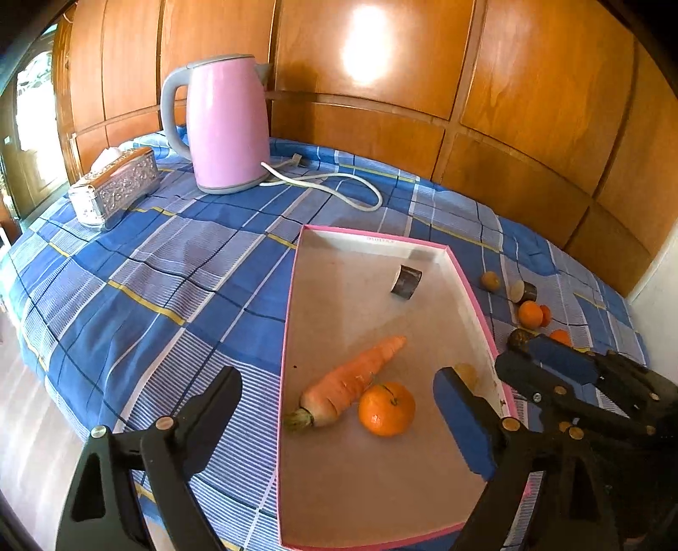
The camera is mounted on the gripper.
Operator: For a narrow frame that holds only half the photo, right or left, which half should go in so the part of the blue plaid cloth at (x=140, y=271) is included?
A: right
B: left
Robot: B
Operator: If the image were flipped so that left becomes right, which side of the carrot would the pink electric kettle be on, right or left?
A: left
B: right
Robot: B
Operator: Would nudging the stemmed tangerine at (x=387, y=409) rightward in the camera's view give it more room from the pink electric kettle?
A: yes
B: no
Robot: A
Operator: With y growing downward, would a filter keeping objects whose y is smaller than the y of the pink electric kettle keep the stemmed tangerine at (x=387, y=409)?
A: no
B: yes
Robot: A
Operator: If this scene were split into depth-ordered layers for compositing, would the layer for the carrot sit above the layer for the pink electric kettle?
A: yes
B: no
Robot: A
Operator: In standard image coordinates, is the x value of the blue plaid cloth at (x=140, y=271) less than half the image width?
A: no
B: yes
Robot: B
